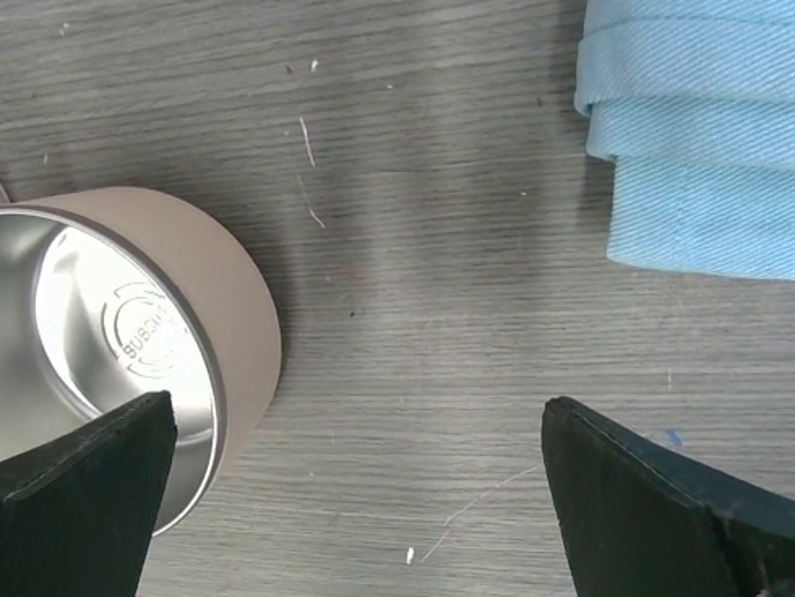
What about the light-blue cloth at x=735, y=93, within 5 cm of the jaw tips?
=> Nope
